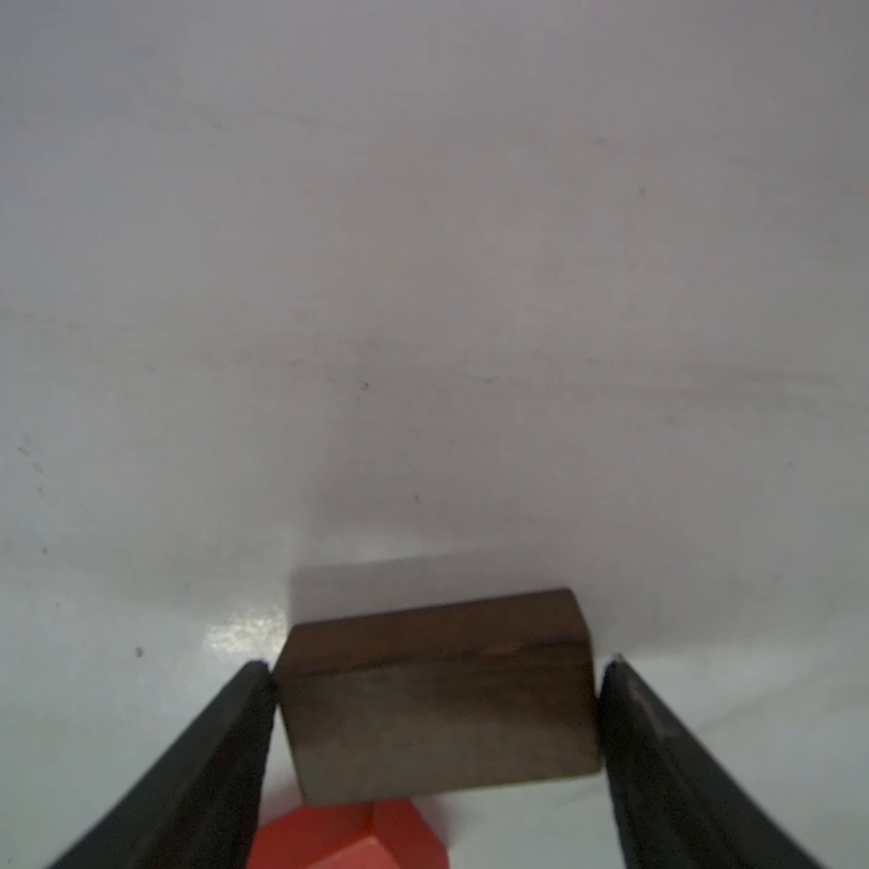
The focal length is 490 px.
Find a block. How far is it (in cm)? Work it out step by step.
Position in the image: (437, 698)
Edge pixels: (283, 719), (593, 679)
Size in the image = √((593 − 283)² + (719 − 679)²) = 313 px
True size ≈ 5.7 cm
Distance from the camera = focal length × true size / size in the image = 490 × 5.7 / 313 = 8.9 cm
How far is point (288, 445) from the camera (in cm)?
9.6
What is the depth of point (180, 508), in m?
0.099
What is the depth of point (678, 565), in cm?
9.8
